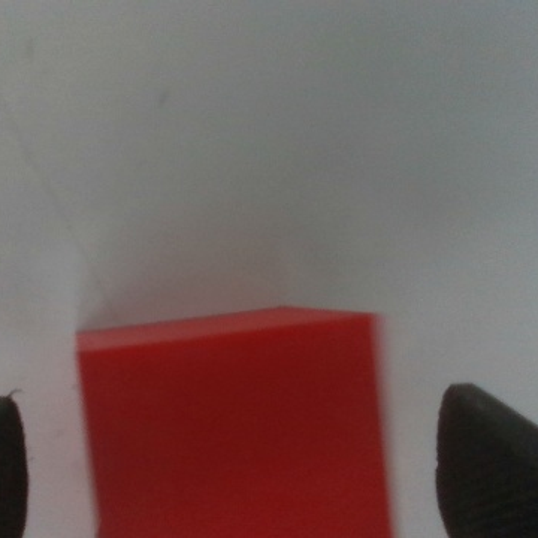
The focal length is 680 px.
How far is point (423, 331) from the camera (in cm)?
17.2
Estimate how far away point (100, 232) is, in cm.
15.7
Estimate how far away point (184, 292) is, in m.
0.164
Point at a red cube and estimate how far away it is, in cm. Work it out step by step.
Position in the image: (238, 426)
Endpoints: (89, 439), (381, 419)
Size in the image = sqrt((381 - 89)^2 + (439 - 419)^2) = 293 px
Real size ≈ 5.4 cm
Depth = focal length * real size / size in the image = 680 * 5.4 / 293 = 12.5 cm
